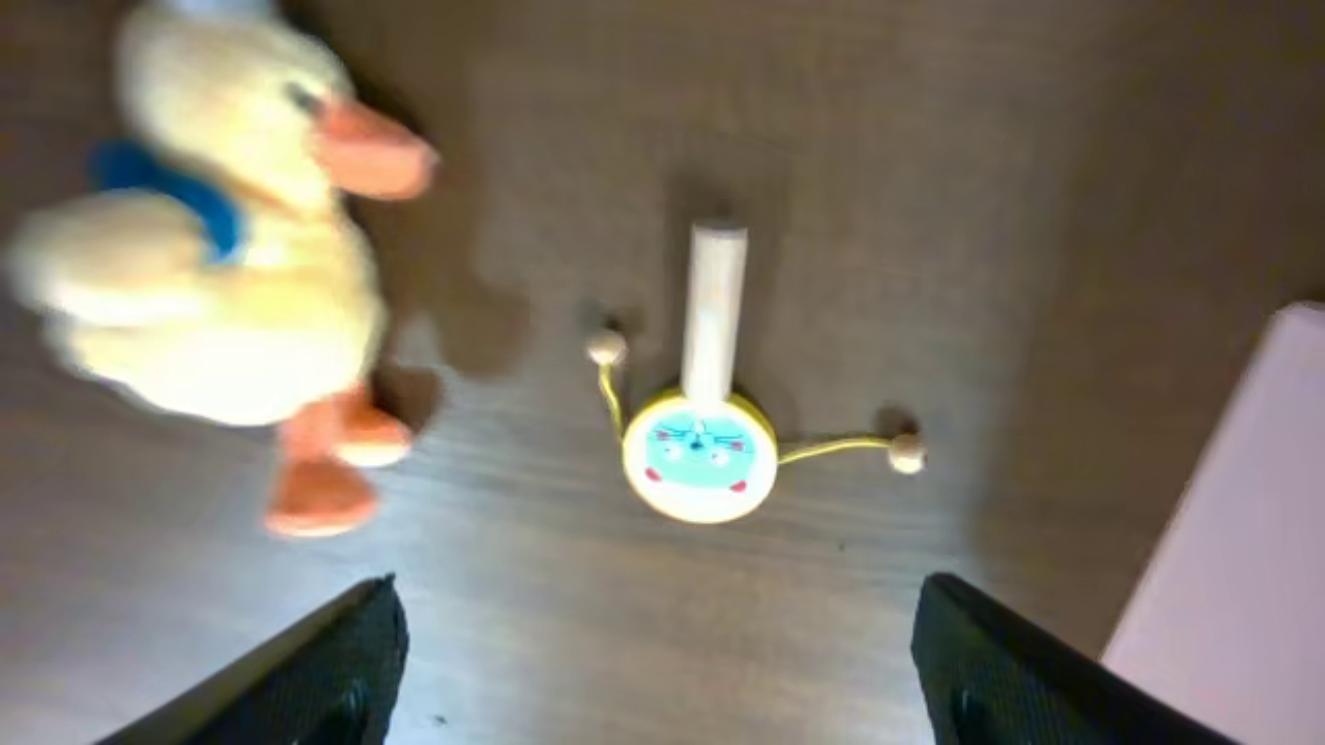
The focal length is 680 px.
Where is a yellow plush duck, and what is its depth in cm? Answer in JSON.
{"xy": [195, 278], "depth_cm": 15.7}
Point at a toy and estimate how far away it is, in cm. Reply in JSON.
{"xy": [700, 458], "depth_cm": 21.7}
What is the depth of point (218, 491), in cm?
28.3
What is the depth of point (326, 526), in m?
0.20
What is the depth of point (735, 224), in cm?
19.2
